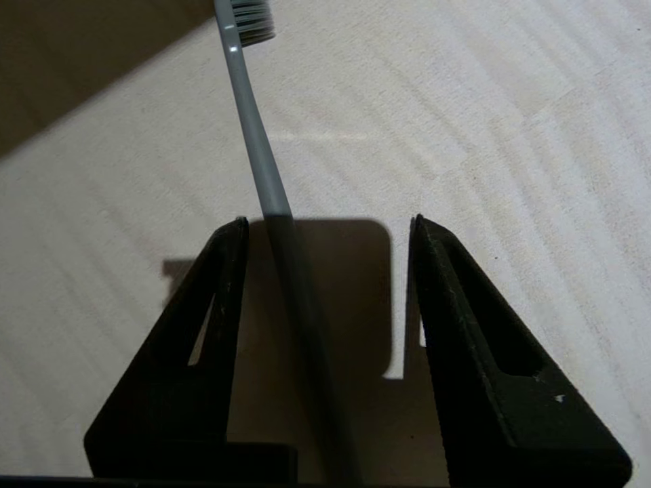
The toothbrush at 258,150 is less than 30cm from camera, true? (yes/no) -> Yes.
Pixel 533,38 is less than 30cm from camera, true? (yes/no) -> Yes.
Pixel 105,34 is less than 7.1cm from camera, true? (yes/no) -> No.
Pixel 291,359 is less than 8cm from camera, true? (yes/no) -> No.
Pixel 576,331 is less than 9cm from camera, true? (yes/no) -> No.
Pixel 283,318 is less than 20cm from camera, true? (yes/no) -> Yes.
